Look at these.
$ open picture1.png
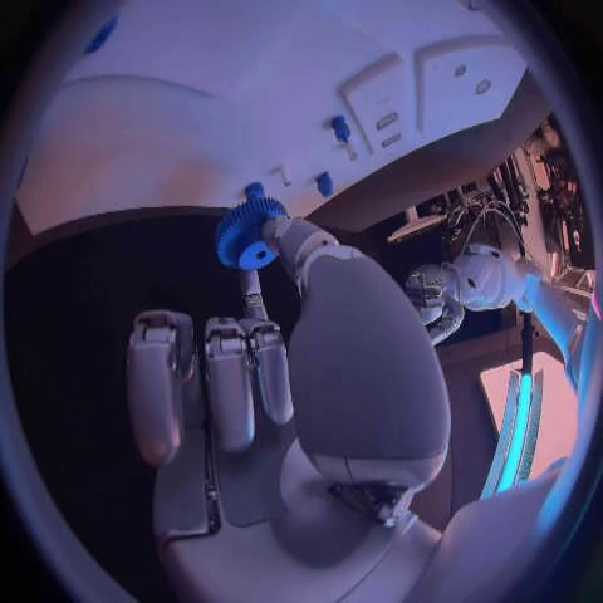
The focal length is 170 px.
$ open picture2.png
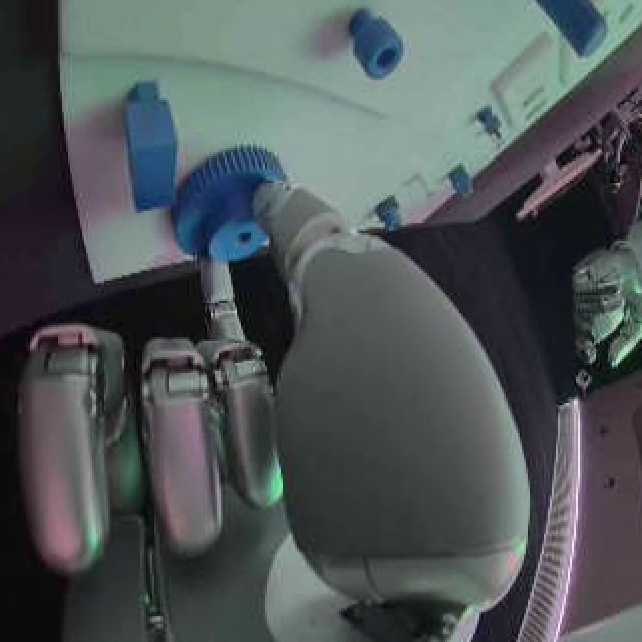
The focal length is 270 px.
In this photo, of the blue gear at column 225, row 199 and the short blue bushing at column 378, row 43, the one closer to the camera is the short blue bushing.
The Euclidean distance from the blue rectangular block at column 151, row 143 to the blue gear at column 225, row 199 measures 56 mm.
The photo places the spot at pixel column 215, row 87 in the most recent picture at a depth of 70 mm.
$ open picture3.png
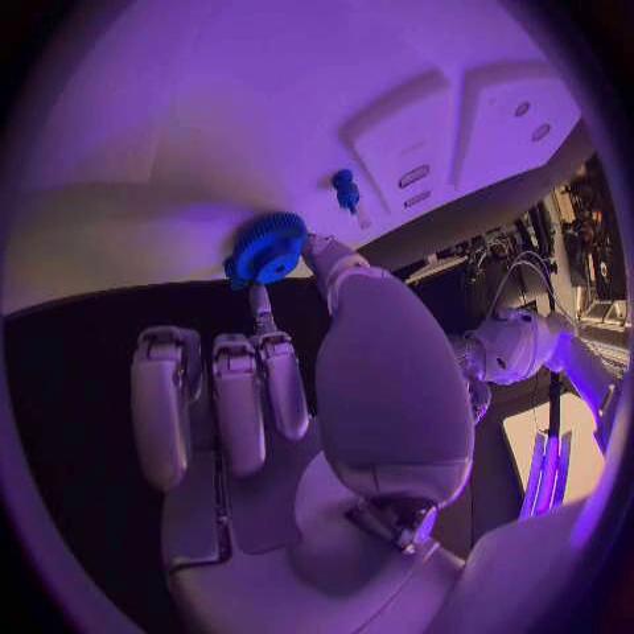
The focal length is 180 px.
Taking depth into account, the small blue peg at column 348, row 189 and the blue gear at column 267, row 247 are 63 mm apart.
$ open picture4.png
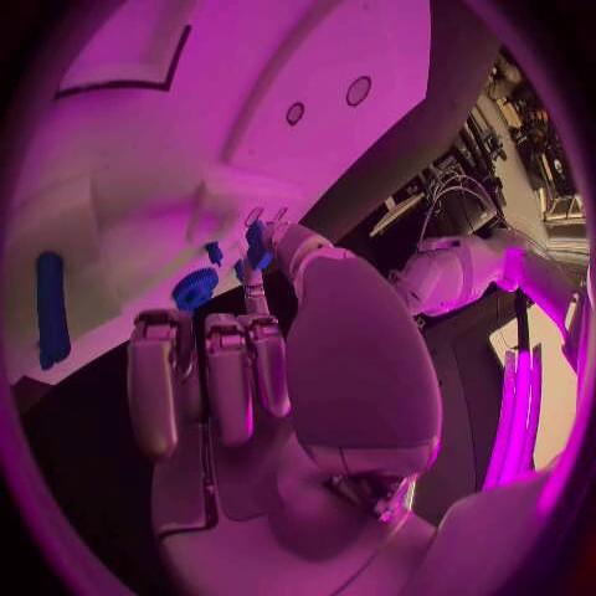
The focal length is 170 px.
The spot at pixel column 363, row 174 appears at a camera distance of 221 mm.
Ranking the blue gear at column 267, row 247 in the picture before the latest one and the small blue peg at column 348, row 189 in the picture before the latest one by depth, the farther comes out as the blue gear.
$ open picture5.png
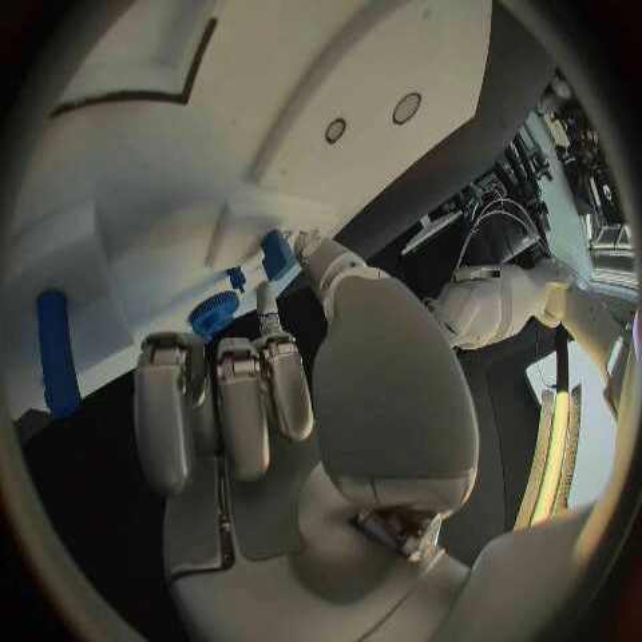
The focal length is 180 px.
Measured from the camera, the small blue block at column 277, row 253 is 123 mm away.
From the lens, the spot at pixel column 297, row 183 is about 96 mm away.
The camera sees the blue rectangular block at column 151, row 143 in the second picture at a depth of 52 mm.
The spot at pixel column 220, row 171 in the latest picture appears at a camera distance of 65 mm.
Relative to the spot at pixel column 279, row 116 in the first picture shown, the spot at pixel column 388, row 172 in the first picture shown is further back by 140 mm.
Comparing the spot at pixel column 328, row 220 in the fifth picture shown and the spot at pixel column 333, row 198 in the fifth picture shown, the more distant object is the spot at pixel column 328, row 220 in the fifth picture shown.
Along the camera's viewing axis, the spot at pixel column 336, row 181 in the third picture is 97 mm out.
